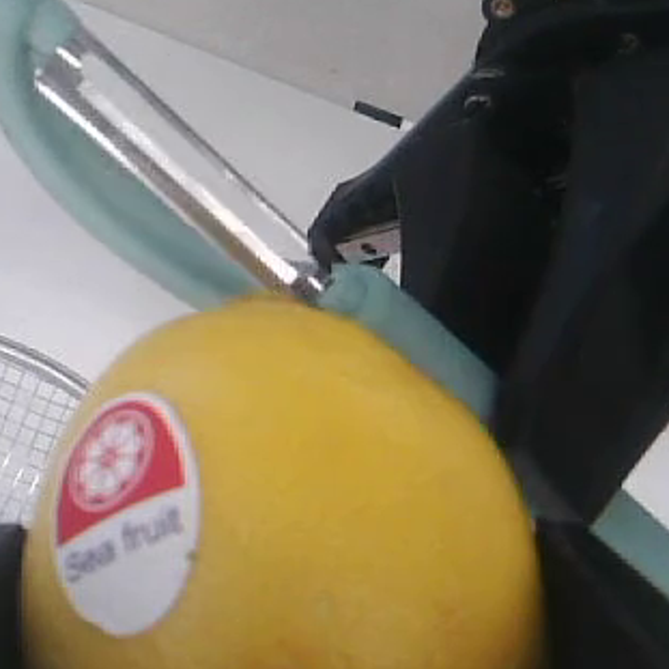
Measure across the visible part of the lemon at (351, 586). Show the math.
Real span ≈ 5.1 cm
Edge pixels: (24, 586), (538, 586)
Apparent span = 538 - 24 = 514 px
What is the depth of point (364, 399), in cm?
10.6
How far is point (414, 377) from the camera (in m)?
0.114
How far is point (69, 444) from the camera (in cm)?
11.1
